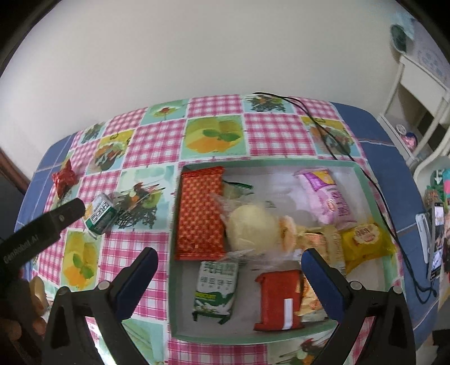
### Which edge should a side-to-side scan start from, left or right, if the loose packet located at (101,214) is meant to come ahead of the pink pouch?
A) right B) left
B)

### If the photo were rotated 180 degrees, which side of the yellow packet located at (365,244) would the pale bun be on, left or right?
A) left B) right
B)

### In a left-right flipped copy of this picture, which side would the yellow packet located at (365,244) be on relative to the pale bun, right or left?
A) left B) right
A)

### If a card slides sideways across the lens and the red patterned packet located at (200,213) is still visible after the red pack is hidden, which side did the card come from, left or right?
A) right B) left
A)

### To push the red patterned packet located at (200,213) away from the loose packet located at (101,214), which side of the red patterned packet located at (200,213) does my hand go on, left or right, from the camera's view?
A) right B) left
B)

